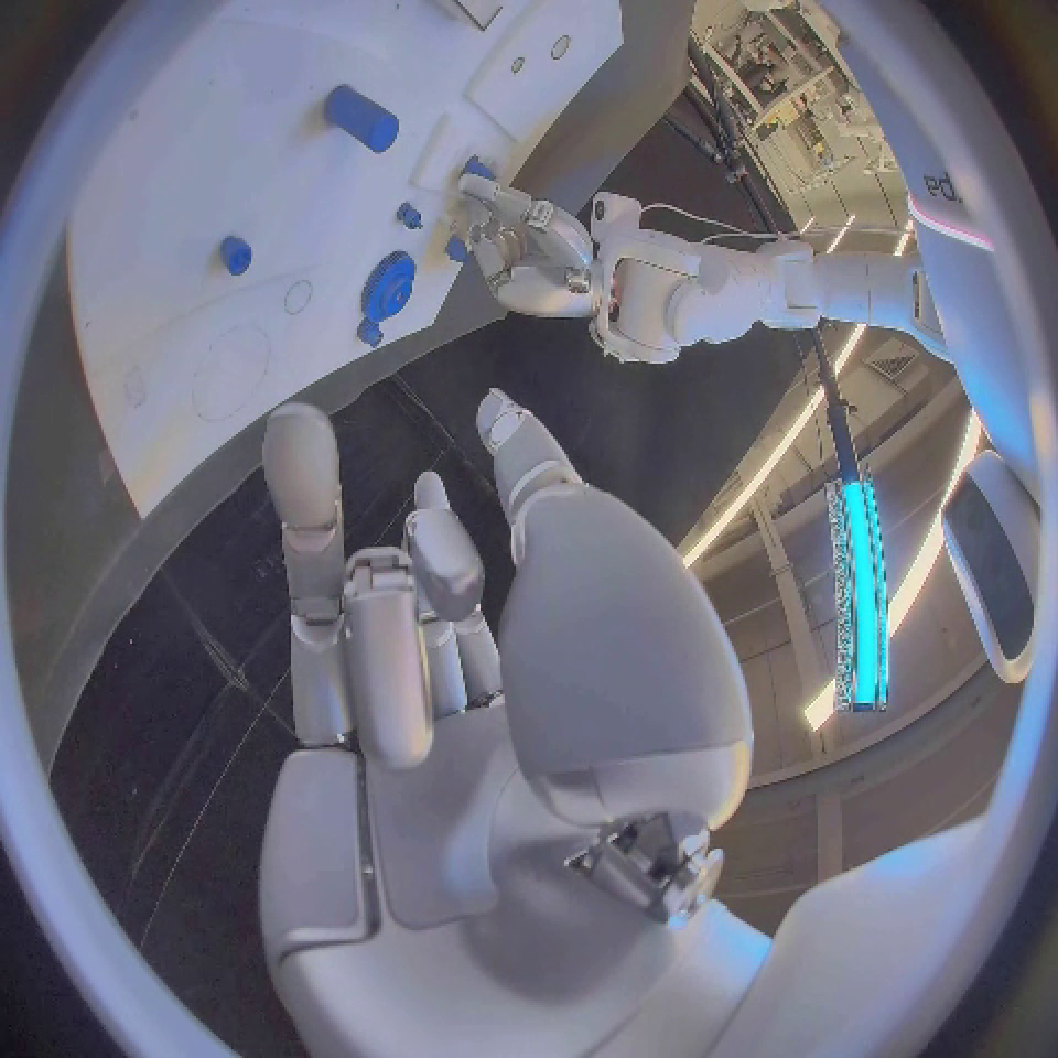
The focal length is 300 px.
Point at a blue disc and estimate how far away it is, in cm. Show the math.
Position in the image: (389, 285)
Edges: (370, 323), (405, 254)
Span in the image = sqrt((405 - 370)^2 + (323 - 254)^2) = 77 px
Physical span: about 6.1 cm
Depth = focal length * physical span / span in the image = 300 * 6.1 / 77 = 23.8 cm
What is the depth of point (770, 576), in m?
2.22
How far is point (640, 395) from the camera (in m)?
0.99
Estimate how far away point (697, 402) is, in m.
1.01
